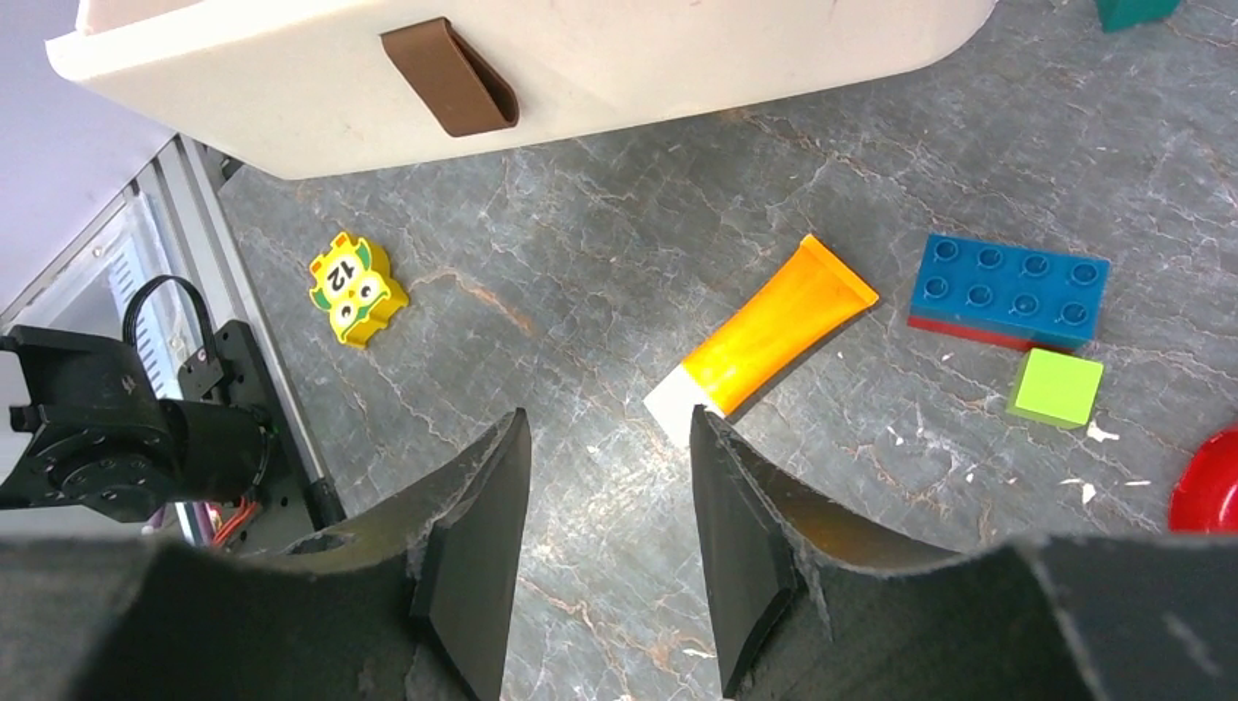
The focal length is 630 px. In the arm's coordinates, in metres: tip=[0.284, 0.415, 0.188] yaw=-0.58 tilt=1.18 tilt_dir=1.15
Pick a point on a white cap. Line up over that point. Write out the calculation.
White cap: at (676, 395)
Spot straight below the gripper: (742, 472)
Offset right in the picture ~ -0.027 m
Offset up in the picture ~ 0.037 m
Picture right, in the arm's axes = (cos(yaw), sin(yaw)) = (cos(-0.58), sin(-0.58)) = (0.836, -0.548)
Picture up, in the arm's axes = (-sin(yaw), cos(yaw)) = (0.548, 0.836)
Move = offset right * picture right + offset up * picture up = -0.027 * (0.836, -0.548) + 0.037 * (0.548, 0.836) = (-0.002, 0.046) m
Target = tip + move = (0.284, 0.415) + (-0.002, 0.046) = (0.282, 0.461) m
Length of the move = sqrt((-0.002)**2 + 0.046**2) = 0.046 m
Lined up before moving (within 0.02 m)? 0.046 >= 0.02, so no
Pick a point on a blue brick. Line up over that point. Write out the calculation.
Blue brick: at (1012, 291)
Spot straight below the gripper: (742, 472)
Offset right in the picture ~ 0.117 m
Offset up in the picture ~ 0.064 m
Picture right, in the arm's axes = (cos(yaw), sin(yaw)) = (cos(-0.58), sin(-0.58)) = (0.836, -0.548)
Picture up, in the arm's axes = (-sin(yaw), cos(yaw)) = (0.548, 0.836)
Move = offset right * picture right + offset up * picture up = 0.117 * (0.836, -0.548) + 0.064 * (0.548, 0.836) = (0.133, -0.011) m
Target = tip + move = (0.284, 0.415) + (0.133, -0.011) = (0.417, 0.404) m
Length of the move = sqrt(0.133**2 + (-0.011)**2) = 0.133 m
Lined up before moving (within 0.02 m)? 0.133 >= 0.02, so no
